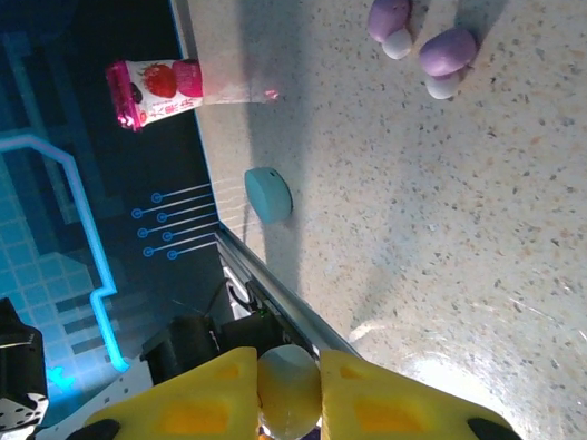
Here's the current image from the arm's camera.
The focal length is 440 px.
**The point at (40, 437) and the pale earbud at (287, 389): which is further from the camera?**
point at (40, 437)

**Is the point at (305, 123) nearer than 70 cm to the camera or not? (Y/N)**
Y

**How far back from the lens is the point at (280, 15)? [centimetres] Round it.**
30

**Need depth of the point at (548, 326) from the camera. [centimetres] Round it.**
16

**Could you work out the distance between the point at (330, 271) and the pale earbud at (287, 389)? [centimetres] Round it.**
26

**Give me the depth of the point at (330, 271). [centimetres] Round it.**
34

